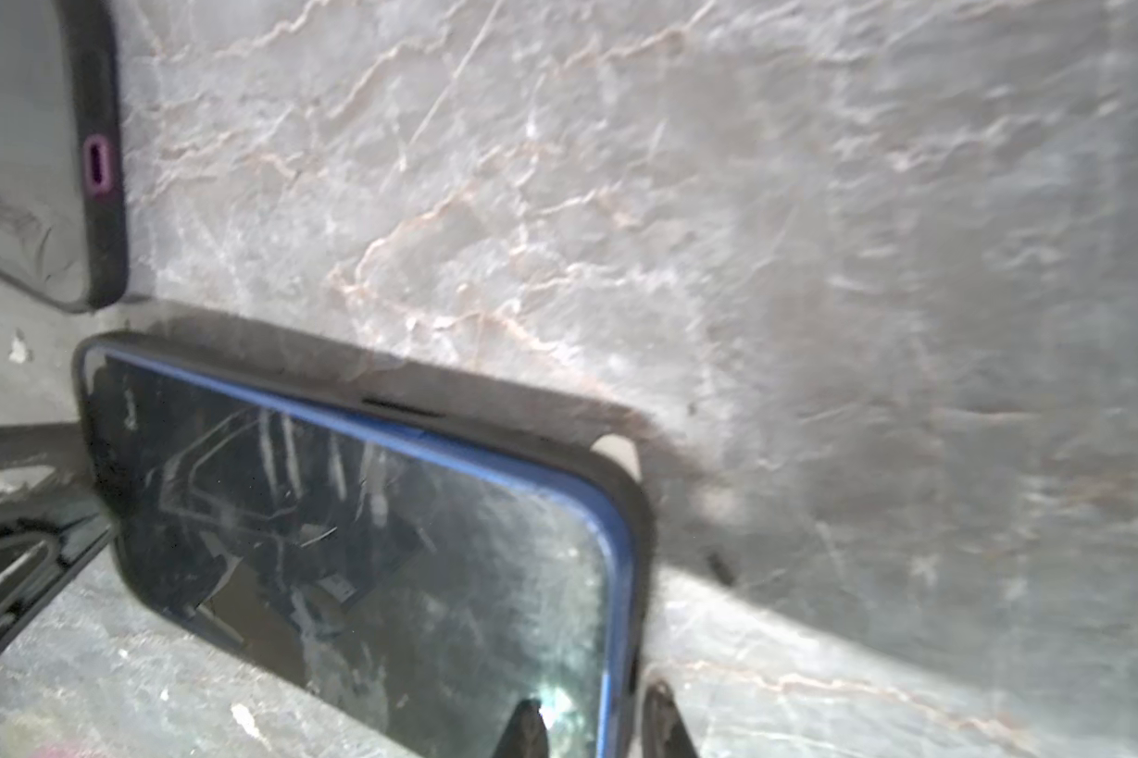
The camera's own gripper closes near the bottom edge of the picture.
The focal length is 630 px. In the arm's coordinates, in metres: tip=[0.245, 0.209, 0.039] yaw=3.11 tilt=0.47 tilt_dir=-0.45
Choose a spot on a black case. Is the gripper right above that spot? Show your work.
Black case: at (477, 429)
Where the gripper would land: (626, 658)
Error right in the image ≈ -0.035 m
Error up in the image ≈ 0.032 m
Image right, in the arm's axes = (cos(yaw), sin(yaw)) = (cos(3.11), sin(3.11)) = (-1.000, 0.032)
Image up, in the arm's axes = (-sin(yaw), cos(yaw)) = (-0.032, -1.000)
Move = error right * image right + error up * image up = -0.035 * (-1.000, 0.032) + 0.032 * (-0.032, -1.000) = (0.034, -0.033) m
Target = tip + move = (0.245, 0.209) + (0.034, -0.033) = (0.279, 0.176) m
Distance to move = sqrt(0.034^2 + (-0.033)^2) = 0.047 m
Lined up (within 0.02 m)? 0.047 >= 0.02, so no
